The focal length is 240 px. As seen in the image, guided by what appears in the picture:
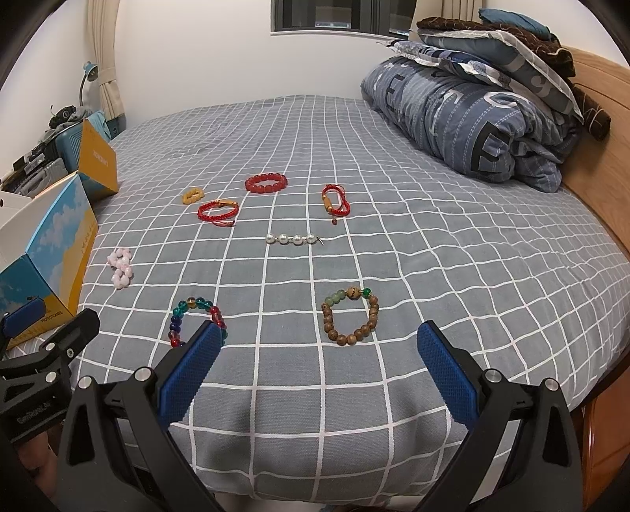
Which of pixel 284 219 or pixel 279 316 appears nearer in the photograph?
pixel 279 316

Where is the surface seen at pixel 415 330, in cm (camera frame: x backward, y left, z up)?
(-19.6, -8.3, -6.5)

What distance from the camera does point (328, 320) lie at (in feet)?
0.660

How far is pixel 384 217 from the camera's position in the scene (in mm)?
323

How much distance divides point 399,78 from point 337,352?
870 millimetres

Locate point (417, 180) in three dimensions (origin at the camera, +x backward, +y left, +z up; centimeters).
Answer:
(-41.9, -18.2, 14.4)

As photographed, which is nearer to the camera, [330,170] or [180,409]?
[180,409]

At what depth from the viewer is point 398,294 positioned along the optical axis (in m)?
0.230

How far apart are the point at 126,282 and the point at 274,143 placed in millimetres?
554

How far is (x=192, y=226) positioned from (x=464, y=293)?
0.349m

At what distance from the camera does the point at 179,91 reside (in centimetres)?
91.1

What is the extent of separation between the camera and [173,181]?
44.5cm

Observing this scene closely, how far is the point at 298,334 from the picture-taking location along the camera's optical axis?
0.192m

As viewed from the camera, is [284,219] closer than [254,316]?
No

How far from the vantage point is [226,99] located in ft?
3.268

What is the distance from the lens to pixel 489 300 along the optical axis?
0.210 meters

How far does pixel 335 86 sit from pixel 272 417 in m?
1.301

